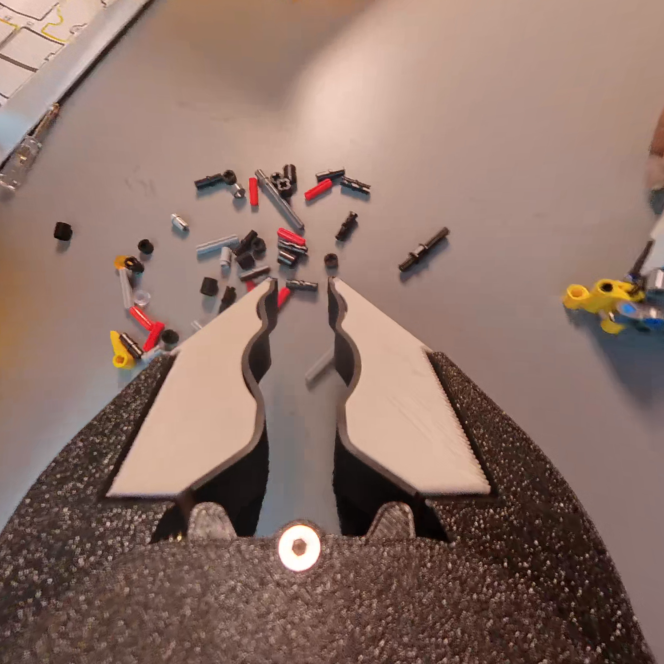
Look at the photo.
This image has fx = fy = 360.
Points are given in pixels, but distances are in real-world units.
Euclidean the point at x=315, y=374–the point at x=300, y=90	168 millimeters.
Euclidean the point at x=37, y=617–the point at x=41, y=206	231 millimeters.
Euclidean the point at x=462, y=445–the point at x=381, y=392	20 millimeters.
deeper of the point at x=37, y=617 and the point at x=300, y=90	The point at x=300, y=90.
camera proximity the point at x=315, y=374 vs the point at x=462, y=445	The point at x=462, y=445.
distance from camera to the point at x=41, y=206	198 millimeters.
